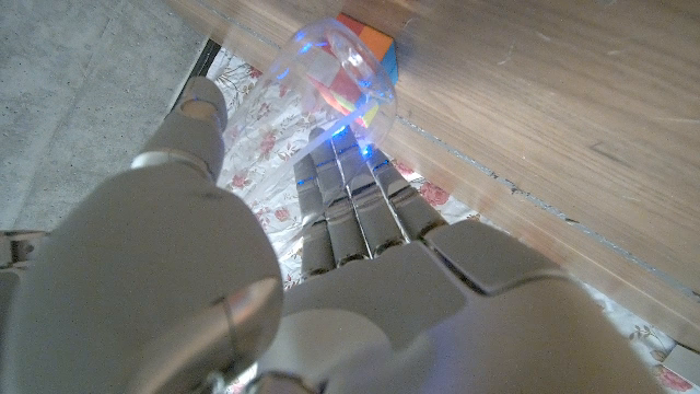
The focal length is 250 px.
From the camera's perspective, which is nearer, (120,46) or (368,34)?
(368,34)

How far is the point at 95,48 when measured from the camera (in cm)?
60.0

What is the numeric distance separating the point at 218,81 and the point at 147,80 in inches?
7.99

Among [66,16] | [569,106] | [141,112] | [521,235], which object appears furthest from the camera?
[141,112]

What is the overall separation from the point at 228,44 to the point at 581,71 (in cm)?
70.3

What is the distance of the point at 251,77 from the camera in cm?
70.1

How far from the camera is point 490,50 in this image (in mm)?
130

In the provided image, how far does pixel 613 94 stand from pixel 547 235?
314 millimetres

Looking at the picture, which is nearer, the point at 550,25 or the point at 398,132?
the point at 550,25

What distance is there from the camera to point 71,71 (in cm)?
58.7

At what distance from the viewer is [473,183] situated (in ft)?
1.152

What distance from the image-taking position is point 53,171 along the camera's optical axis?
2.160 feet

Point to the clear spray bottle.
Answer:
(333,80)

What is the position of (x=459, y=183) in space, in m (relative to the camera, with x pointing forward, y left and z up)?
(0.396, -0.186, 0.029)

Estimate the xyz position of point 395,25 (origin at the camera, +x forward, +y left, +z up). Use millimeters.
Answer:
(159, -33, 106)

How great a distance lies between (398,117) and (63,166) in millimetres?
915

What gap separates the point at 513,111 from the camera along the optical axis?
0.526 feet

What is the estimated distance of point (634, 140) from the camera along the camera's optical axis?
123mm
